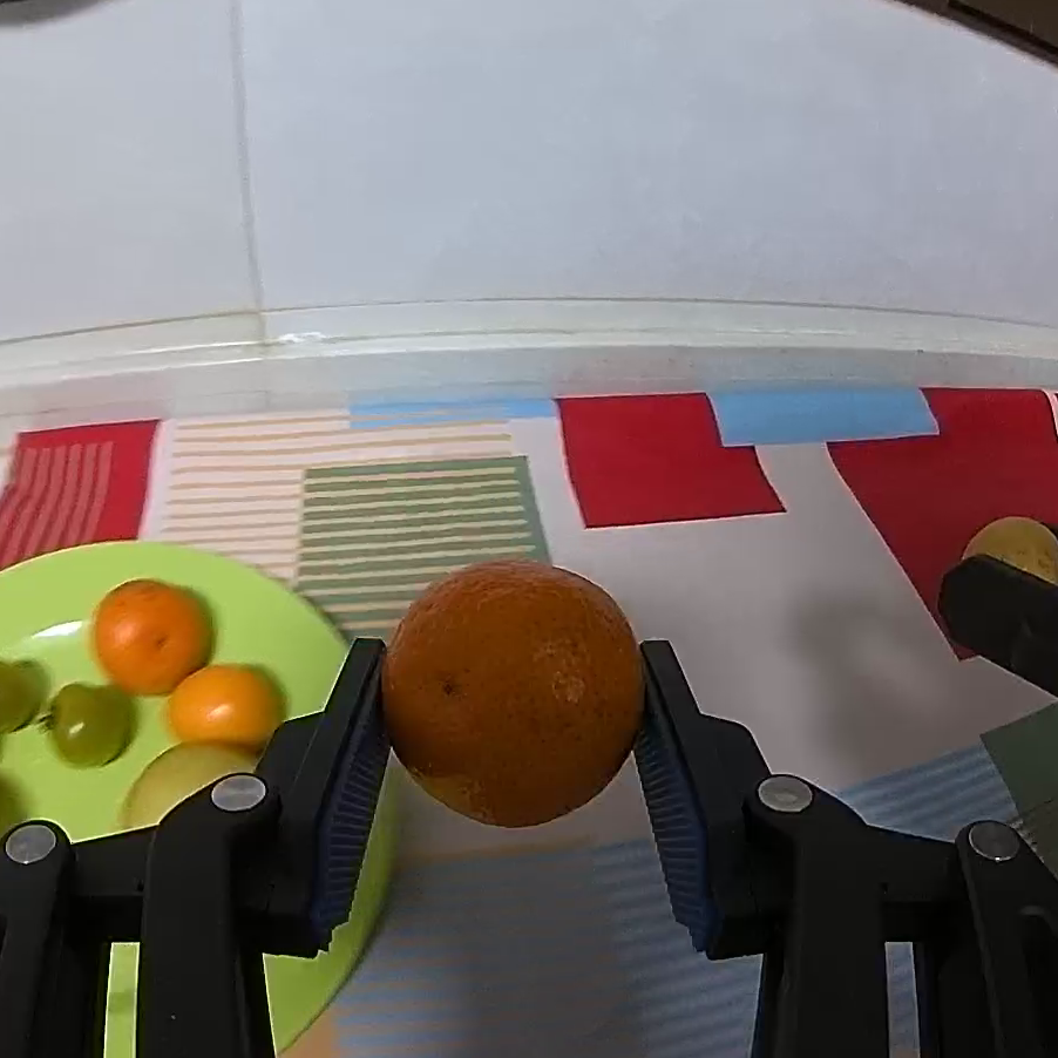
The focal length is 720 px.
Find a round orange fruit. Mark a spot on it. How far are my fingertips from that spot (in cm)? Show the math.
Where the fingertips would meet: pixel (509, 663), depth ≈ 13.1 cm
Round orange fruit: pixel (515, 665), depth ≈ 9.6 cm
Ahead = object depth − fingertip depth = 9.6 − 13.1 = -3.5 cm
Right of the fingertips ≈ 0.1 cm
Down from the fingertips ≈ -0.9 cm
Distance = √(ahead² + right² + down²) = √((-3.5)² + 0.1² + (-0.9)²) = 3.6 cm
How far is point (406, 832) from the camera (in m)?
0.209
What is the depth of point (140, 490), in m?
0.315
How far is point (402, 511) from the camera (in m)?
0.321
